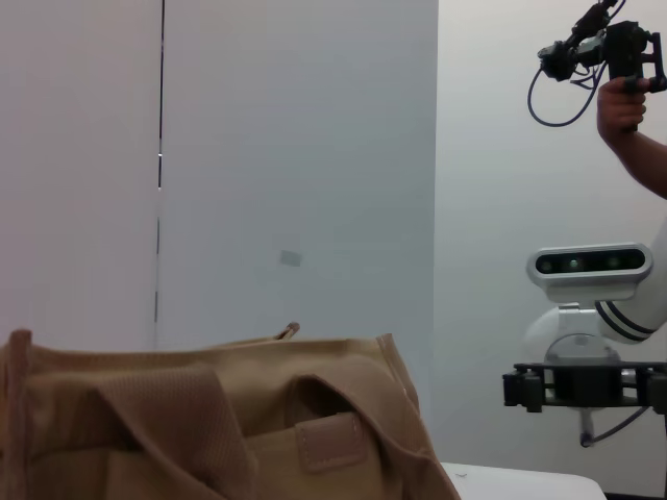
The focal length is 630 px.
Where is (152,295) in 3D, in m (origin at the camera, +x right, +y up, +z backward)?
(-0.220, -0.054, -0.806)

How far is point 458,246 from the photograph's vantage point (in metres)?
1.82

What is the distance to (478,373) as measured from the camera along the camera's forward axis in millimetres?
1830

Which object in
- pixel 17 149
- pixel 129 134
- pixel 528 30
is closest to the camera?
pixel 17 149

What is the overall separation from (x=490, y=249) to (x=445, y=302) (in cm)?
19.9

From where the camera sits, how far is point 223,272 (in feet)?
2.66

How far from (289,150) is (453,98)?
1129 mm

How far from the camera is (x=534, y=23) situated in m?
1.75

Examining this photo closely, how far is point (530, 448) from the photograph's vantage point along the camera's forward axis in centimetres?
181.3

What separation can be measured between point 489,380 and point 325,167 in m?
1.24

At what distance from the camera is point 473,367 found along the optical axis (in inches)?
72.19

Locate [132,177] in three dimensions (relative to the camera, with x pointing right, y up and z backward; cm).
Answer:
(-22.8, 8.9, -75.3)

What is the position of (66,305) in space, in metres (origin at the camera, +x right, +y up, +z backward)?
(-0.266, -0.054, -0.654)

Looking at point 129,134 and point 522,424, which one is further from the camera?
point 522,424

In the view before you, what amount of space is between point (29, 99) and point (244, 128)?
262mm

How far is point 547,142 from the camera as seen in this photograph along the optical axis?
69.12 inches

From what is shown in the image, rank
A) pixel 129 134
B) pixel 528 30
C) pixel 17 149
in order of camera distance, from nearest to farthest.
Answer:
pixel 17 149
pixel 129 134
pixel 528 30

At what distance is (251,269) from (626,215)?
1296mm

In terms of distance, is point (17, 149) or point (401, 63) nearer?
point (17, 149)

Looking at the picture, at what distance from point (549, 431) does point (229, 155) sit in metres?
1.40

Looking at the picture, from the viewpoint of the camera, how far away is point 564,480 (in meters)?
0.90

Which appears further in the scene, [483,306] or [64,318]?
[483,306]

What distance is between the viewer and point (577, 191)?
1747 mm
